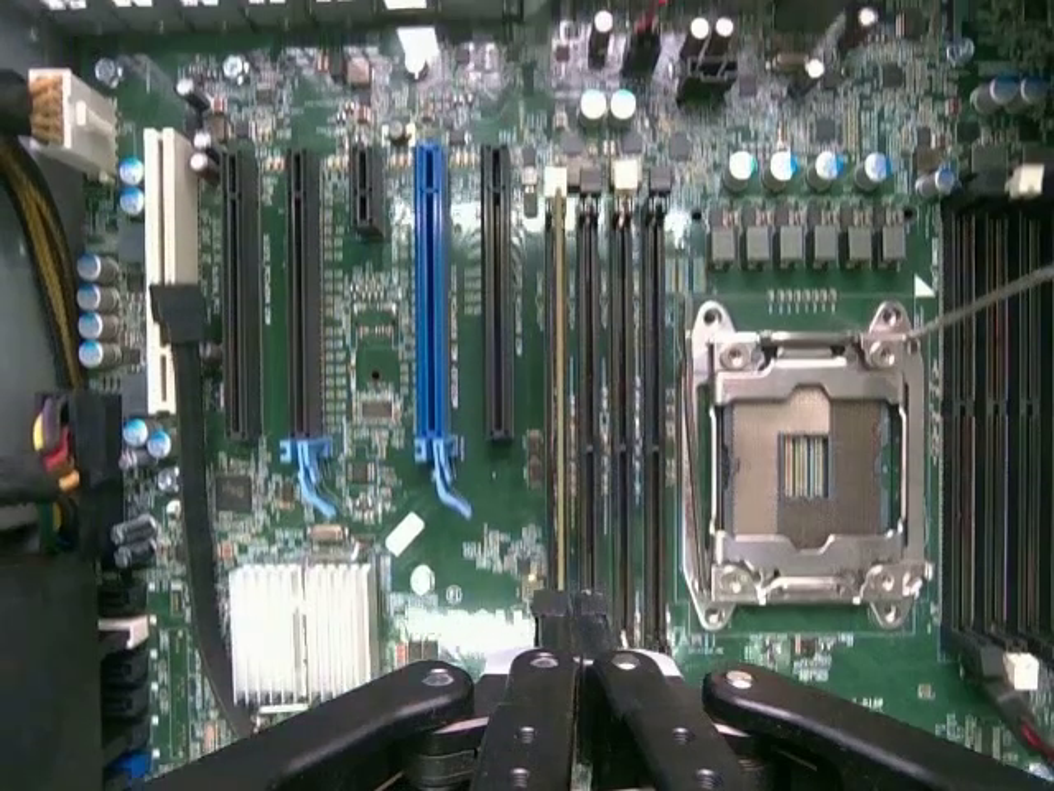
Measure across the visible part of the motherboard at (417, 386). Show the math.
Physical size ≈ 27.3 cm
Opposite edges: (93, 387), (946, 385)
Apparent size = √((946 - 93)² + (387 - 385)²) = 853 px
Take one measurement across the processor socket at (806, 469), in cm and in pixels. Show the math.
Physical size ≈ 8.3 cm
Opposite edges: (806, 333), (806, 603)
Apparent size = 603 - 333 = 270 px
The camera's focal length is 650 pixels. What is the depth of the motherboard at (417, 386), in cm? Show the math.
Distance = focal length × physical size / apparent size = 650 × 27.3 / 853 = 20.8 cm
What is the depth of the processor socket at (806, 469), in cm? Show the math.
Distance = focal length × physical size / apparent size = 650 × 8.3 / 270 = 20.0 cm
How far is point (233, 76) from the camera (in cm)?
20.5
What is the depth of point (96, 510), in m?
0.19
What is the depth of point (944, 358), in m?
0.20
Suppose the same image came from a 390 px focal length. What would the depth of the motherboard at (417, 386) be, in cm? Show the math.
Distance = focal length × physical size / apparent size = 390 × 27.3 / 853 = 12.5 cm
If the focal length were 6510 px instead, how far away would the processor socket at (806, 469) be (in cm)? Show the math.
Distance = focal length × physical size / apparent size = 6510 × 8.3 / 270 = 200.1 cm
